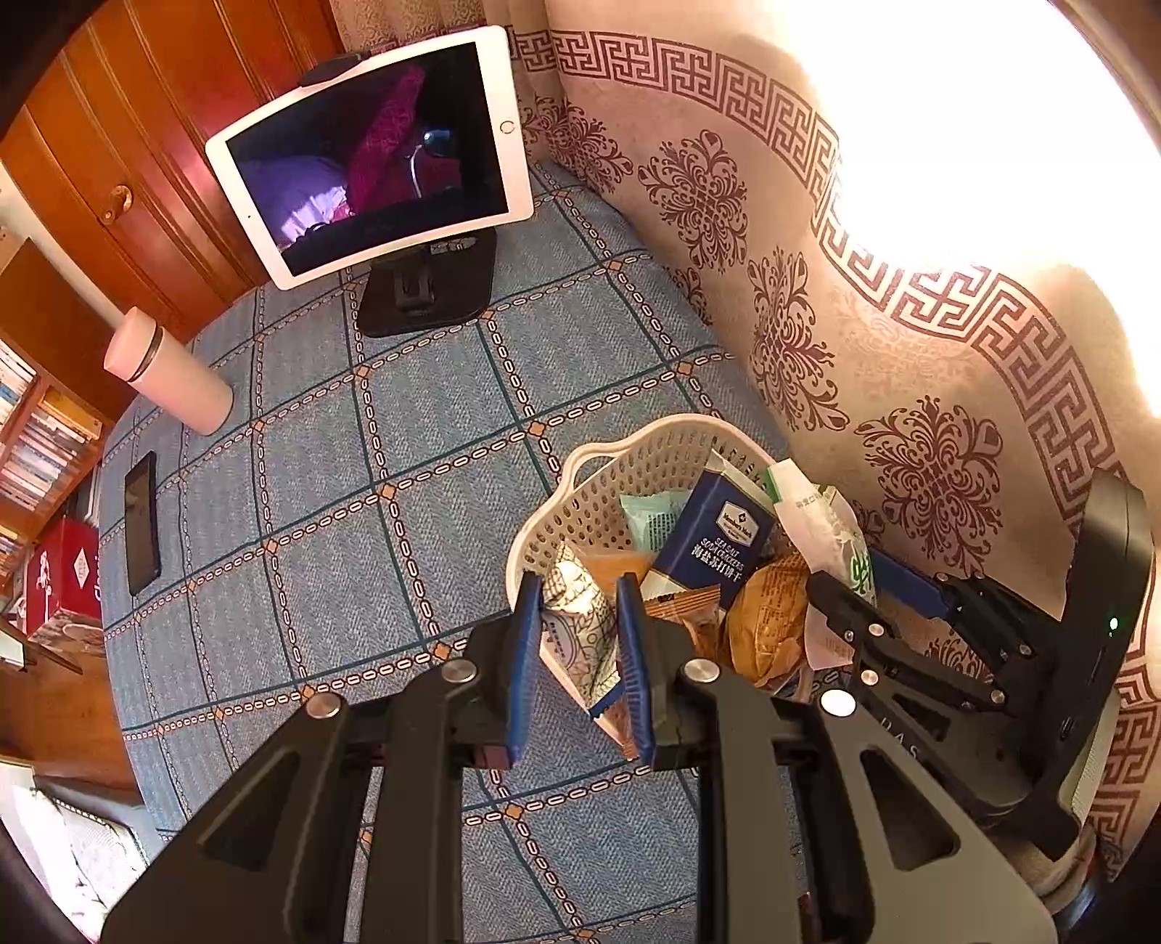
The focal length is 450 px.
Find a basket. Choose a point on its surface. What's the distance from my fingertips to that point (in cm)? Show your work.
Where the fingertips would meet: at (575, 593), depth ≈ 13.1 cm
Basket: at (667, 454), depth ≈ 27.5 cm
Ahead = object depth - fingertip depth = 27.5 - 13.1 = 14.4 cm
Right of the fingertips ≈ 5.7 cm
Down from the fingertips ≈ -4.9 cm
Total distance = sqrt(ahead^2 + right^2 + down^2) = sqrt(14.4^2 + 5.7^2 + (-4.9)^2) = 16.2 cm
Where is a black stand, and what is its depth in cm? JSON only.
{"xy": [429, 286], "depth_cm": 36.5}
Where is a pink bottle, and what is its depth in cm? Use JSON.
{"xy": [199, 388], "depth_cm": 32.3}
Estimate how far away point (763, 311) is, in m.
0.294
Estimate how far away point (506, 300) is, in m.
0.382
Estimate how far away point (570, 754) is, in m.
0.255
